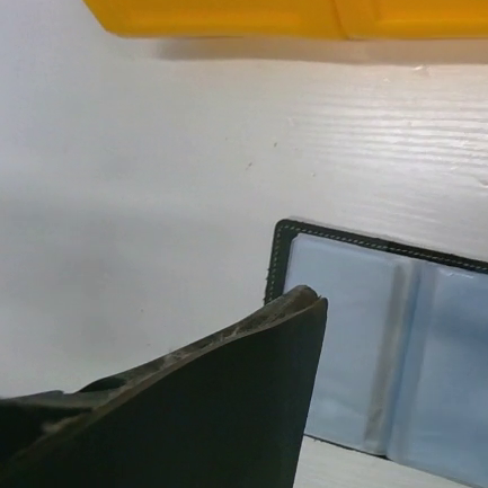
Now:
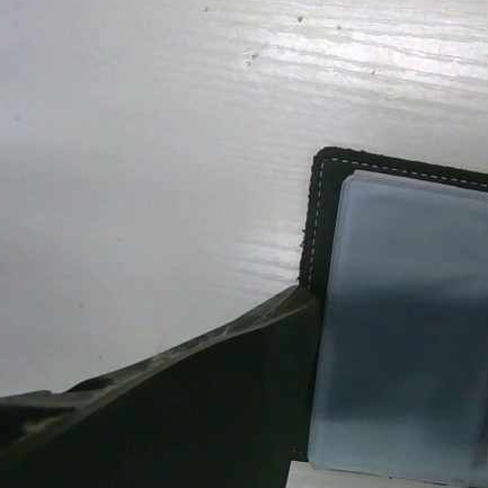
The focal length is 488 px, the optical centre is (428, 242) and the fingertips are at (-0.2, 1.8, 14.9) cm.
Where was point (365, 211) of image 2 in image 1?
[304, 259]
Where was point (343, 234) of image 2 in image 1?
[288, 272]
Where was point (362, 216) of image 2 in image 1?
[302, 263]
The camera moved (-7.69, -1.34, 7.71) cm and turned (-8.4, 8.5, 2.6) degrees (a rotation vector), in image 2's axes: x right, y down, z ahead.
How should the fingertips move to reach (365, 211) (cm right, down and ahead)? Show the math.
In image 1: (304, 259)
Lens distortion: small
Without the rotation = (304, 259) rotated by (8.4, -8.5, -2.6) degrees = (222, 194)
Parallax in x = 222 - 365 = -143 px
Pixels from centre = 222 - 428 = -206 px
Depth = (focal length * move right - pixels from centre * move ahead) / parallax = (488 * (-7.69) - (-206) * 7.71) / (-143) = (-3752.72 - (-1588.26)) / (-143) = -2164.46 / (-143) = 15.1 cm
Right of the camera = (x - centre x) * depth / focal length = (365 - 428) * 15.1 / 488 = -1.9 cm
Down from the camera = (y - centre y) * depth / focal length = (211 - 242) * 15.1 / 488 = -1.0 cm
Offset = (right, down, depth) - fingertips = (-1.9, -1.0, 15.1) - (-0.2, 1.8, 14.9) = (-1.7, -2.8, 0.2) cm
Would closing now pinch that exact spot? no
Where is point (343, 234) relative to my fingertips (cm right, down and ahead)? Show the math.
In image 1: (288, 272)
Lens distortion: small
Without the rotation = (288, 272) rotated by (8.4, -8.5, -2.6) degrees = (205, 208)
Parallax in x = 205 - 343 = -138 px
Pixels from centre = 205 - 428 = -223 px
Depth = (focal length * move right - pixels from centre * move ahead) / parallax = (488 * (-7.69) - (-223) * 7.71) / (-138) = (-3752.72 - (-1719.33)) / (-138) = -2033.39 / (-138) = 14.7 cm
Right of the camera = (x - centre x) * depth / focal length = (343 - 428) * 14.7 / 488 = -2.6 cm
Down from the camera = (y - centre y) * depth / focal length = (234 - 242) * 14.7 / 488 = -0.2 cm
Offset = (right, down, depth) - fingertips = (-2.6, -0.2, 14.7) - (-0.2, 1.8, 14.9) = (-2.4, -2.0, -0.2) cm
Would closing now pinch that exact spot? maybe
